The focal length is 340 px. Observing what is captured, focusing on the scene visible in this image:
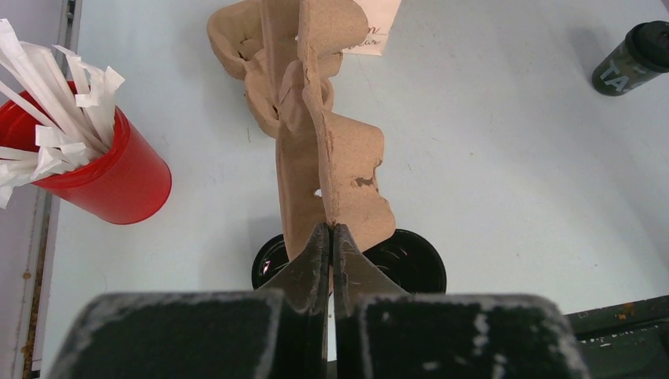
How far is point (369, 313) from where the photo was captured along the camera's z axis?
3.3 cm

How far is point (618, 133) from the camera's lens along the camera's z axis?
1.866ft

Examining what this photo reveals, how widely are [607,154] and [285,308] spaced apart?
68.7cm

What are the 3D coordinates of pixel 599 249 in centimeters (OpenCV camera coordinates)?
(38.7, 8.6, 49.3)

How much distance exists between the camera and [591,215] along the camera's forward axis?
20.09 inches

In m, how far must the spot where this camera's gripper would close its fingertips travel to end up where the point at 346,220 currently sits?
0.010

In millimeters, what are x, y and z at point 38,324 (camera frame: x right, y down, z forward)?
(-356, 160, 401)

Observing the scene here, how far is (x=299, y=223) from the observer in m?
0.179

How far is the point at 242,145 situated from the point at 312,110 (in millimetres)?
355

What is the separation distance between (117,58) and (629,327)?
836mm

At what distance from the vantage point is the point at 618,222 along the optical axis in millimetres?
511

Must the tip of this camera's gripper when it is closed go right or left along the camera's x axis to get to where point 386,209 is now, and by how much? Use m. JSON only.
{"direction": "right", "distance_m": 0.028}

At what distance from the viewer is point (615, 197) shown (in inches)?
20.68

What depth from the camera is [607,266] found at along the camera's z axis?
485 millimetres

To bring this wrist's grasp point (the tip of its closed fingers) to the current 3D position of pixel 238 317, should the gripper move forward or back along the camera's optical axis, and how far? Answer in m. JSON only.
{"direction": "back", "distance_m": 0.118}

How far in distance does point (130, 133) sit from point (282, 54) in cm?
23.7

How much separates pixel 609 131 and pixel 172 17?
753 mm

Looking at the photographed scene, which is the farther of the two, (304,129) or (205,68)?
(205,68)

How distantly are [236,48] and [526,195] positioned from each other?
1.586 ft

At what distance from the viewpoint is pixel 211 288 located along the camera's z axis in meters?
0.418

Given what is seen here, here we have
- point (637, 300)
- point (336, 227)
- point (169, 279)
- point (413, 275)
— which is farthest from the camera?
point (637, 300)

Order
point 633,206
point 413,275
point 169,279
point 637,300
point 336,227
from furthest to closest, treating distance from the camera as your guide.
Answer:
point 633,206, point 637,300, point 169,279, point 413,275, point 336,227

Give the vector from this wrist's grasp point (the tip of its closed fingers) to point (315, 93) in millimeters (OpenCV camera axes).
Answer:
(-8, -63, 10)

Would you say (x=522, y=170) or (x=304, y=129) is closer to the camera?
(x=304, y=129)

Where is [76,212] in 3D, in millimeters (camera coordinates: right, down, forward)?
(-334, 28, 431)

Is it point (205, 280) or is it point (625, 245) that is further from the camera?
point (625, 245)

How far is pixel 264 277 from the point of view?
0.361 m
